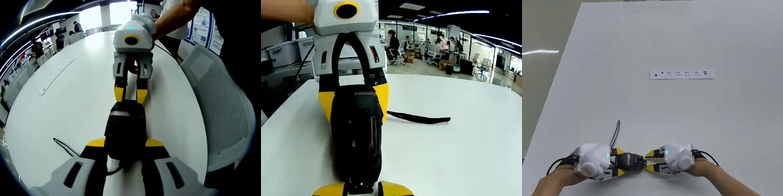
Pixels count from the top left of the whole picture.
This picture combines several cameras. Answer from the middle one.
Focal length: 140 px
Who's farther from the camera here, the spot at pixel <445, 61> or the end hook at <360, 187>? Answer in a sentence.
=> As for the spot at pixel <445, 61> and the end hook at <360, 187>, the farther away is the spot at pixel <445, 61>.
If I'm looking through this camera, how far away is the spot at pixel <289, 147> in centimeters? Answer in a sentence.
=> The spot at pixel <289, 147> appears at a camera distance of 14.5 centimetres.
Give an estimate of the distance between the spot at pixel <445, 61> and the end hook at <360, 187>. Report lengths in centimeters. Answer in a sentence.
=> A straight line from the spot at pixel <445, 61> to the end hook at <360, 187> would be 490.2 centimetres long.
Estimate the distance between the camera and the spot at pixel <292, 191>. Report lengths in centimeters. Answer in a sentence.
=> The camera is separated from the spot at pixel <292, 191> by 8.9 centimetres.
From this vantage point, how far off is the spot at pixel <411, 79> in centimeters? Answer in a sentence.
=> The z-distance from the camera to the spot at pixel <411, 79> is 47.2 centimetres.
